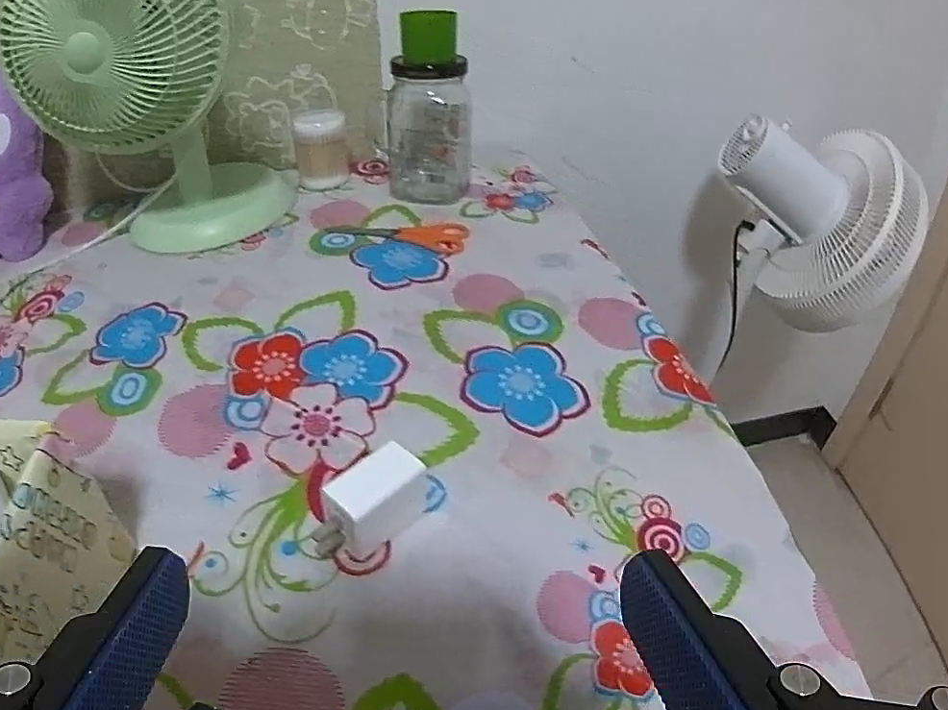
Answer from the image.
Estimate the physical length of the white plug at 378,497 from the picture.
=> 2.6 in
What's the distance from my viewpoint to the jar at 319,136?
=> 22.0 in
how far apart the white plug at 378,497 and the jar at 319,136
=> 17.0 in
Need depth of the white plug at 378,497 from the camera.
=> 10.6 in
